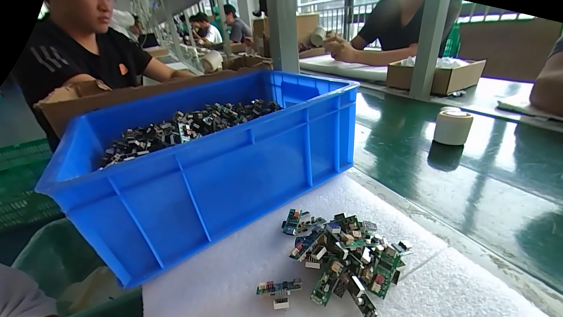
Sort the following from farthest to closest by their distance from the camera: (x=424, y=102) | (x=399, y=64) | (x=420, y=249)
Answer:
1. (x=399, y=64)
2. (x=424, y=102)
3. (x=420, y=249)

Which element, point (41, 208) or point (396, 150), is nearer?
point (396, 150)

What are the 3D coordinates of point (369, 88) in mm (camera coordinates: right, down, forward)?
(329, -260, 890)

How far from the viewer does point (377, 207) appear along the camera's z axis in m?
0.284

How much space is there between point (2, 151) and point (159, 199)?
8.134ft

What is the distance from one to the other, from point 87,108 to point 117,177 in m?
0.276

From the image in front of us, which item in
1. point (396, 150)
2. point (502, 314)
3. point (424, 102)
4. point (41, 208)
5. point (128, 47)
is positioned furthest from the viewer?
point (41, 208)

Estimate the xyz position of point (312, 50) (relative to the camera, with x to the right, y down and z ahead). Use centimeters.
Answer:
(18.1, -62.4, 137.8)

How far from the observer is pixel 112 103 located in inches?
15.10

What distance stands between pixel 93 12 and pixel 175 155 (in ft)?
2.924

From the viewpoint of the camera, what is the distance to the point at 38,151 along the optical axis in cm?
186.3

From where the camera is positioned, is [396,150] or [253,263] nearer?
[253,263]

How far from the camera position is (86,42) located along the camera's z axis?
809 mm

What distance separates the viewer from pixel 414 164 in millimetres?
432

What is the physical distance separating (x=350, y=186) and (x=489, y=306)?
17.3 centimetres

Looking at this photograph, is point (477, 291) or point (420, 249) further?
point (420, 249)

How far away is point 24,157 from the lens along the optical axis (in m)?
1.821

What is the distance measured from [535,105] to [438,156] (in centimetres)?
33.2

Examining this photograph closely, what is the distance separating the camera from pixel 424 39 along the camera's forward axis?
0.616 metres

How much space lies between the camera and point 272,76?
1.551 feet

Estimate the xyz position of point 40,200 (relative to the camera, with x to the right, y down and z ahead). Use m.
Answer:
(-1.560, 0.269, 1.541)

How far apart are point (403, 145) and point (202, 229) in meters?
0.411

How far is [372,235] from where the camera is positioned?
225mm
